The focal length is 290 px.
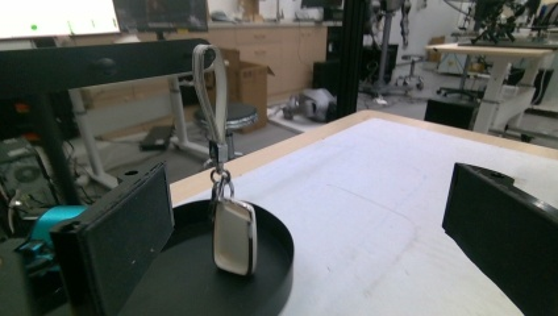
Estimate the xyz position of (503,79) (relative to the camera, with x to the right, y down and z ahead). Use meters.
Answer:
(1.358, -0.475, 1.716)

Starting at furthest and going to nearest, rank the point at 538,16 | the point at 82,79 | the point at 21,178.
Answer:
the point at 538,16 > the point at 21,178 > the point at 82,79

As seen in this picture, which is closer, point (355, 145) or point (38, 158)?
point (355, 145)

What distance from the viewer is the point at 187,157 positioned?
2.02m

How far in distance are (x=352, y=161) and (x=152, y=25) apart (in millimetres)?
1652

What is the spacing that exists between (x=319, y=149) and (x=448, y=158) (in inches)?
8.49

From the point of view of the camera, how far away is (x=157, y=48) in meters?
0.21

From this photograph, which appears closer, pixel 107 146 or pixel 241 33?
pixel 107 146

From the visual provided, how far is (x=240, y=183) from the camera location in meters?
0.41

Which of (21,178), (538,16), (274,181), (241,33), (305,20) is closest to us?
(274,181)

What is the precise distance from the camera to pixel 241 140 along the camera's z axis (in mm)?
2311

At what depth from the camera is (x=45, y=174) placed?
1330mm

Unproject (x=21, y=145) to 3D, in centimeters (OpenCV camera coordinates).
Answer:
(-122.5, -6.0, 134.8)

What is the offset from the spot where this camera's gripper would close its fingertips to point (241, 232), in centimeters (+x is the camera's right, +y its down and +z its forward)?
(-4.2, 5.7, 13.3)

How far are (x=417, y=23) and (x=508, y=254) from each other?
580.1cm

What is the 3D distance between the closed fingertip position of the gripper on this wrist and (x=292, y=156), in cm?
38.0

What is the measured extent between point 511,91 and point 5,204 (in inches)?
118.32

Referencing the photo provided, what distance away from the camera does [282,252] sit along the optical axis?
0.913 ft

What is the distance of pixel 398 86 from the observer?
383.3cm

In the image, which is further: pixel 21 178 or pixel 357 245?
pixel 21 178

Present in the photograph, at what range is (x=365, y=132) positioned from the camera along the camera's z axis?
59.0cm

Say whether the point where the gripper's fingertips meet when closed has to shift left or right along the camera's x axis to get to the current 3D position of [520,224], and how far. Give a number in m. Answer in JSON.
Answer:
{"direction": "right", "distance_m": 0.047}

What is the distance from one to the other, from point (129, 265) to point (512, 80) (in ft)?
11.01

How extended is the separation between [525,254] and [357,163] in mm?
404

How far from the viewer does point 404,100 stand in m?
3.41

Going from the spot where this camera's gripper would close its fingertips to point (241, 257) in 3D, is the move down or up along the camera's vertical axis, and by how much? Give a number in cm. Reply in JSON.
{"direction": "down", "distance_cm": 8.0}

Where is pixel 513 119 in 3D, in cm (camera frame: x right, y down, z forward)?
(188.9, -31.3, 228.0)
